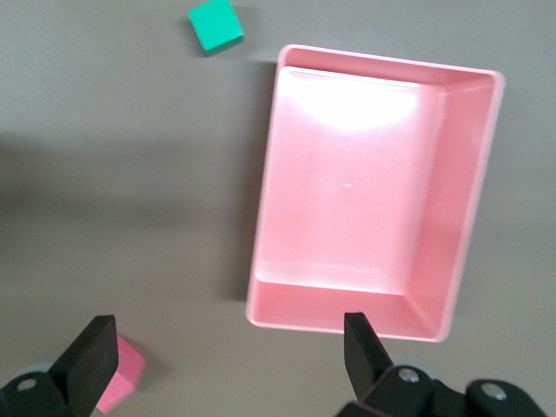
The lateral correction needed for the pink rectangular plastic bin @ (379, 141) is to the right.
Aligning the fingers with the pink rectangular plastic bin @ (379, 141), as seen in the wrist camera, takes a vertical move of 0.068 metres up.
Along the gripper's pointing direction, the pink cube @ (124, 382) lies ahead of the fingertips by 0.325 metres.
The forward distance from the fingertips along the gripper's pointing direction to the pink rectangular plastic bin @ (379, 141) is 0.364 metres.
Relative to my fingers, the pink cube @ (124, 382) is on my left.
In the camera picture, the vertical way to aim at the pink cube @ (124, 382) is down.
